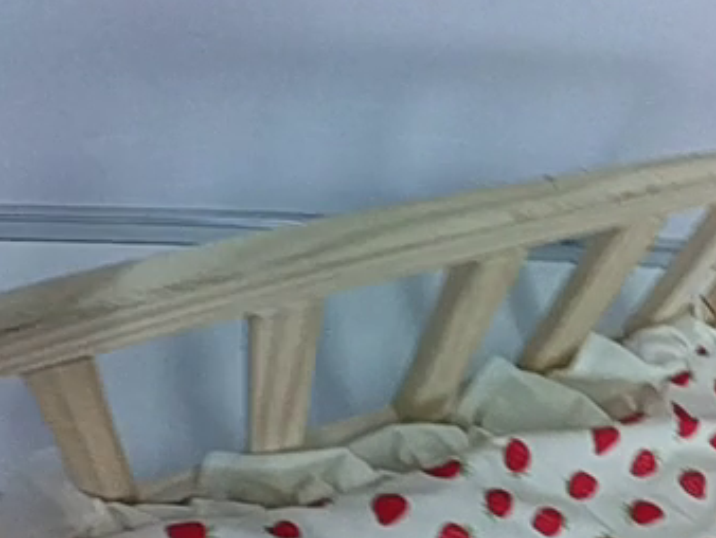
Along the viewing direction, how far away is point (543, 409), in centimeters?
38.6 centimeters
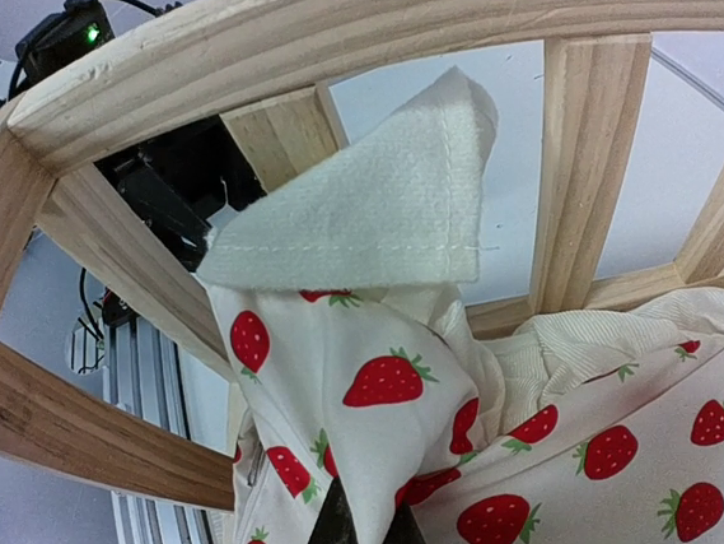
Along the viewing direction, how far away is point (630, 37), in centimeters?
9.1 centimeters
